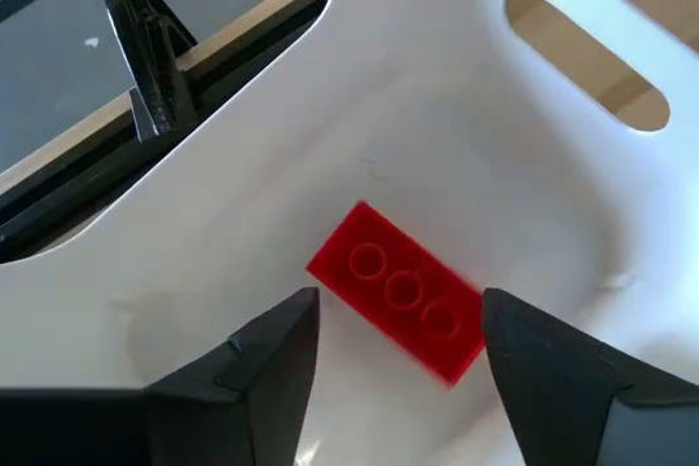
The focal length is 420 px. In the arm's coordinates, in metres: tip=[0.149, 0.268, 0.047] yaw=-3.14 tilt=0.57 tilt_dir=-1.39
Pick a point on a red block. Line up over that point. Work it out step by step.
Red block: pixel (398, 291)
Going straight down, the gripper lands at: (410, 313)
Error right in the image ≈ -0.005 m
Error up in the image ≈ 0.007 m
Image right, in the arm's axes = (cos(yaw), sin(yaw)) = (cos(-3.14), sin(-3.14)) = (-1.000, -0.002)
Image up, in the arm's axes = (-sin(yaw), cos(yaw)) = (0.002, -1.000)
Move = error right · image right + error up · image up = -0.005 · (-1.000, -0.002) + 0.007 · (0.002, -1.000) = (0.005, -0.007) m
New position = tip + move = (0.149, 0.268) + (0.005, -0.007) = (0.154, 0.261) m
Length of the move = √(0.005² + (-0.007)²) = 0.009 m
Already lined up (within 0.02 m)? 0.009 < 0.02, so yes
